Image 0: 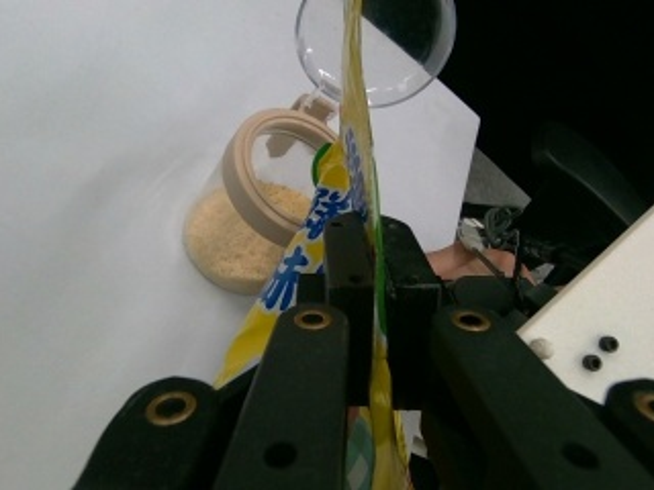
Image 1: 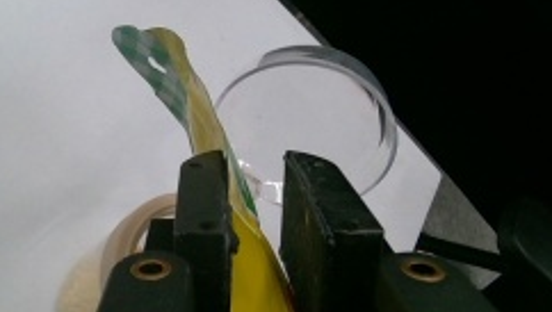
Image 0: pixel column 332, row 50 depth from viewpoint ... 233mm
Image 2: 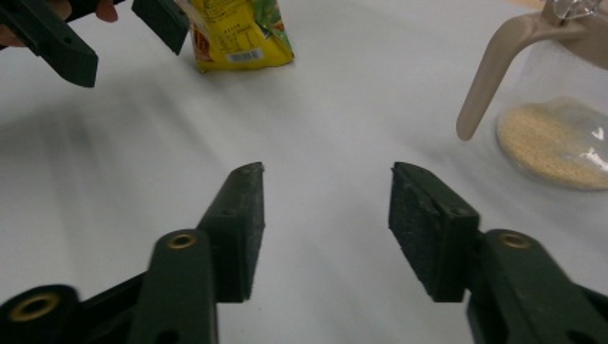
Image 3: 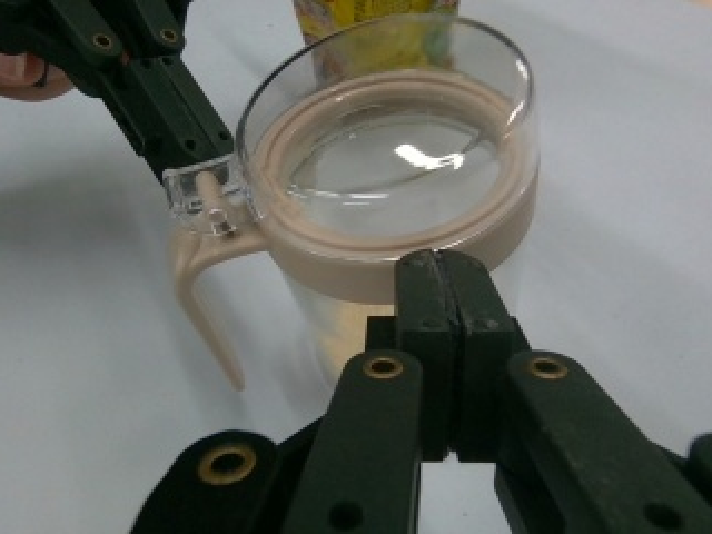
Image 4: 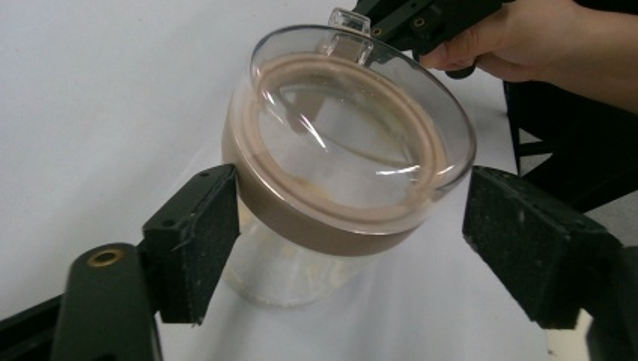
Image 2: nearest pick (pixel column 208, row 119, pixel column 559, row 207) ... pixel column 559, row 207
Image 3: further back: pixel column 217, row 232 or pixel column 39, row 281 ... pixel column 39, row 281
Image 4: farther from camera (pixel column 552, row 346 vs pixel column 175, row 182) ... pixel column 552, row 346
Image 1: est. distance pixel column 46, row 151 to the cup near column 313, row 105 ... 178mm
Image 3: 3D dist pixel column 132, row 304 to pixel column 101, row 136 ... 164mm
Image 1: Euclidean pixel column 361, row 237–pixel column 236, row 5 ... 413mm
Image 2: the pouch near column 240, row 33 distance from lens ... 274mm
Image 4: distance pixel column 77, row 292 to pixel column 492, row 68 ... 272mm
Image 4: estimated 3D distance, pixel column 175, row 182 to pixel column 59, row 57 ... 114mm
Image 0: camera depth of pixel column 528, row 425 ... 53mm
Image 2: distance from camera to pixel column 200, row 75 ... 313mm
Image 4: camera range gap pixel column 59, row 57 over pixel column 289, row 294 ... 33mm
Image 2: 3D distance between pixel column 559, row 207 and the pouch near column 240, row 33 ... 265mm
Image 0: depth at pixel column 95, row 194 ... 264mm
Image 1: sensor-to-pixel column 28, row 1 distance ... 331mm
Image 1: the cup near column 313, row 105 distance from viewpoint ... 215mm
